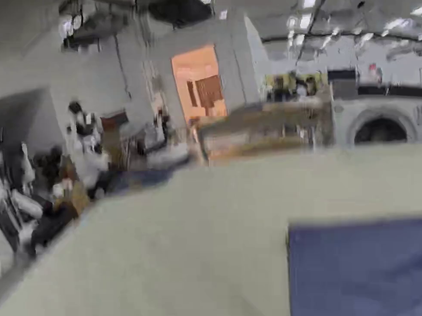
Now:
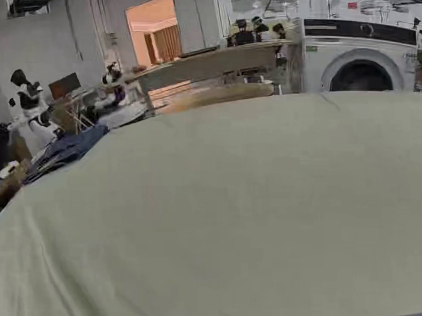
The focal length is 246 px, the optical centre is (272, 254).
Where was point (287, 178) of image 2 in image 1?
[323, 202]
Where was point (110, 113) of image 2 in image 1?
[157, 150]
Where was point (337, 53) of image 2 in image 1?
[359, 111]
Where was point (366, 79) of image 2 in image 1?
[385, 131]
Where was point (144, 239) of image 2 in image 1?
[238, 229]
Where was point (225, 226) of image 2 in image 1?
[289, 224]
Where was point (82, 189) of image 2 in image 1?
[174, 203]
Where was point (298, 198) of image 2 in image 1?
[330, 212]
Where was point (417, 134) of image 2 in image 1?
[413, 175]
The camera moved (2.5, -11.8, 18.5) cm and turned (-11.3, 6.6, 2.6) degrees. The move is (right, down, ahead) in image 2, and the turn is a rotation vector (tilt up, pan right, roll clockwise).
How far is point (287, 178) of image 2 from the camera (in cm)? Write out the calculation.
In image 1: (323, 202)
Lens distortion: small
With the camera's turn undone = (323, 202) rotated by (11.3, -6.6, -2.6) degrees = (293, 148)
Shift in y = 148 - 178 = -30 px
Pixels from centre = 148 - 254 = -106 px
Depth = (focal length * move down - pixels from centre * move ahead) / shift = (246 * (-11.8) - (-106) * 18.5) / (-30) = (-2902.8 - (-1961)) / (-30) = -941.8 / (-30) = 31.4 cm
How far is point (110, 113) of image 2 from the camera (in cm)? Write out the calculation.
In image 1: (157, 150)
Lens distortion: too large to triangulate
Estimated depth ~ 247.0 cm
